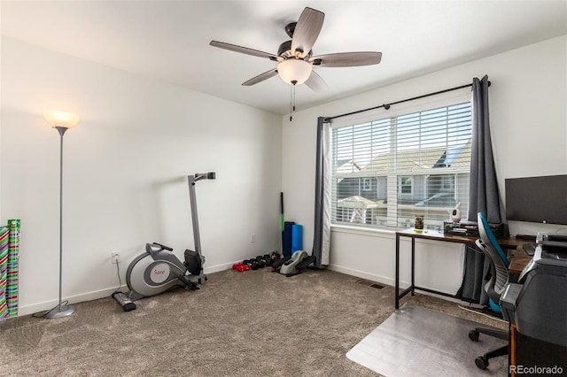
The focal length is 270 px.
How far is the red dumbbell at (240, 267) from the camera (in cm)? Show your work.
Endpoints: (231, 267), (250, 267)
True span ≈ 26.9 cm
Apparent span = 250 − 231 = 19 px
Depth = focal length × true span / apparent span = 270 × 26.9 / 19 = 382.3 cm
